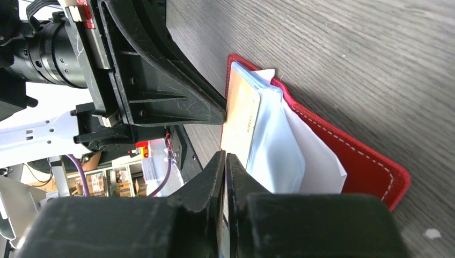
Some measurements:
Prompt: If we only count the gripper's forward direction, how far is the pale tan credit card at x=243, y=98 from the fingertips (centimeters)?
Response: 4.2 centimeters

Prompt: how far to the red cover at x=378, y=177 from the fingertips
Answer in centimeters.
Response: 8.5 centimeters

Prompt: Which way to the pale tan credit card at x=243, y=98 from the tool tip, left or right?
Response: right

